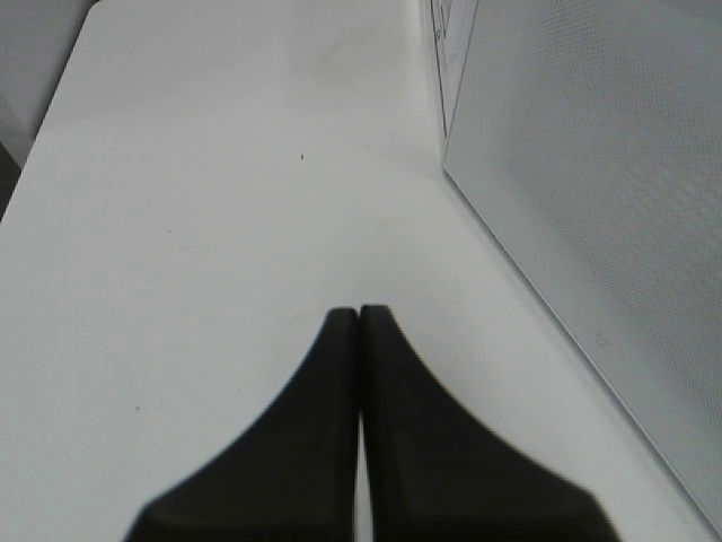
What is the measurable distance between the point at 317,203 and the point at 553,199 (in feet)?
0.638

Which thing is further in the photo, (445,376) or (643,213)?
(445,376)

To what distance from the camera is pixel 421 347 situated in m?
0.391

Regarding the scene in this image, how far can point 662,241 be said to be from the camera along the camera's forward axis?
0.881ft

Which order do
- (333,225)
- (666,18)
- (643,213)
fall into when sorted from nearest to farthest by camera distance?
(666,18)
(643,213)
(333,225)

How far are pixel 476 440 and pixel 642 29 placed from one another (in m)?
0.226

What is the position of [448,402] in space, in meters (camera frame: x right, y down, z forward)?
(0.013, 0.023, 0.082)

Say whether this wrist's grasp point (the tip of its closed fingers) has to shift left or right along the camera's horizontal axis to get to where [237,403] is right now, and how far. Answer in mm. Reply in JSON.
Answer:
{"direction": "left", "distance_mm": 80}

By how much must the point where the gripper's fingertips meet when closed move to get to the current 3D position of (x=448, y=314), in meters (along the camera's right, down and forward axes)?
(0.065, 0.018, 0.284)

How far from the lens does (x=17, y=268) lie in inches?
16.64

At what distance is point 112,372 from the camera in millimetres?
379

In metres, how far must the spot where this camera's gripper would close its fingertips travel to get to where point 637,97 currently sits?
0.205

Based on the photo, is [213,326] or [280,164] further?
[280,164]

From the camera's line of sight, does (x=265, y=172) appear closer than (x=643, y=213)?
No

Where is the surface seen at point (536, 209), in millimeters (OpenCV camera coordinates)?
(114, -24, 359)

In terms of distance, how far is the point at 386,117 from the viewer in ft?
1.678

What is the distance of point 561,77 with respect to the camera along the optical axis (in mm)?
293

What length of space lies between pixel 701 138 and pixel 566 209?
104 millimetres

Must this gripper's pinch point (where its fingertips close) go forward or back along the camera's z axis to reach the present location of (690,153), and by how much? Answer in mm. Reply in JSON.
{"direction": "forward", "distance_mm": 115}

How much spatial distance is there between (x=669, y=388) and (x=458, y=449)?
0.953 ft

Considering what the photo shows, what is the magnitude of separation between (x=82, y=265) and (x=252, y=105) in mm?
205

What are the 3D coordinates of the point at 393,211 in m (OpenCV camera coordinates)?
(0.028, -0.028, 0.454)

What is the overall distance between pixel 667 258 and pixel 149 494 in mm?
317

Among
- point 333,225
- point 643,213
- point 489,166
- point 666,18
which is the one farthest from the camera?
point 333,225

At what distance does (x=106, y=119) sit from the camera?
19.95 inches

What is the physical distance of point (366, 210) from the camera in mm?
455

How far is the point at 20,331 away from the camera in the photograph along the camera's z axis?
395 mm
